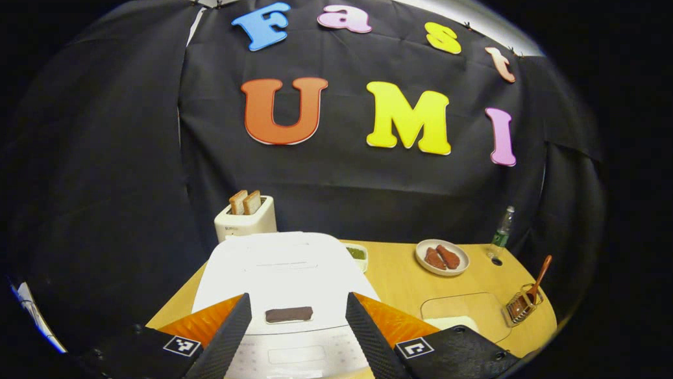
The difference in camera distance, the surface at (455, 84) minus the surface at (148, 111), is 7.6 inches.
